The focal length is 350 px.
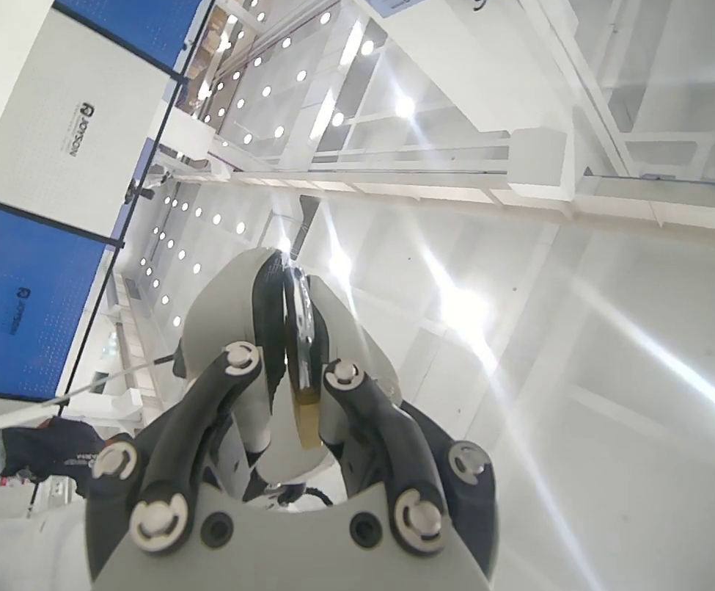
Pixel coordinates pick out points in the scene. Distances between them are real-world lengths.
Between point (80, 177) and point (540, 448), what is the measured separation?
3.894m

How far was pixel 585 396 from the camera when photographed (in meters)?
2.991

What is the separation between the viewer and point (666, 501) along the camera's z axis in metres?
2.444

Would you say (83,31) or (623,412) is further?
(623,412)

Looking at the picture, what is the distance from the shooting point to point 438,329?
3990 mm

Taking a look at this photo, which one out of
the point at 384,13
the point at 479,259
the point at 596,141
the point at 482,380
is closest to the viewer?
the point at 384,13

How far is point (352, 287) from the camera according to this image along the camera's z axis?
5113mm

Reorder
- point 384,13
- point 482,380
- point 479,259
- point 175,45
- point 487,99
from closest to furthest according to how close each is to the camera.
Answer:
point 175,45
point 384,13
point 487,99
point 482,380
point 479,259

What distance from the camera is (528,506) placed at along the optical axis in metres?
2.999

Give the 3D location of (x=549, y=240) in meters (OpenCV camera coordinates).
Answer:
(1.755, -0.508, 3.478)

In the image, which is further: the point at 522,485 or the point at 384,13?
the point at 522,485

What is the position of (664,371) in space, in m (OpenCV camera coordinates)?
(2.194, 0.542, 2.746)

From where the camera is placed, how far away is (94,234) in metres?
1.956

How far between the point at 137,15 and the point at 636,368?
13.607ft

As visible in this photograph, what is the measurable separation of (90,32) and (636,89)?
4284 millimetres

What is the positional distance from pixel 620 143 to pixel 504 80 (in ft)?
3.682

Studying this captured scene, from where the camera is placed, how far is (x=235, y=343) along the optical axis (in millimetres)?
104

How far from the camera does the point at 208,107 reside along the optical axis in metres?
7.393

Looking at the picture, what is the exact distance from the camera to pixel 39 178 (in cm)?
169.4

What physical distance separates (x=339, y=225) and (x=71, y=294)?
4.023 metres

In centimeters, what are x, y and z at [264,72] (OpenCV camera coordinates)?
(-184.8, -452.3, 671.0)

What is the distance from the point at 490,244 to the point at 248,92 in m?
6.031

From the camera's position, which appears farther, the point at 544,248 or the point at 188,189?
the point at 188,189
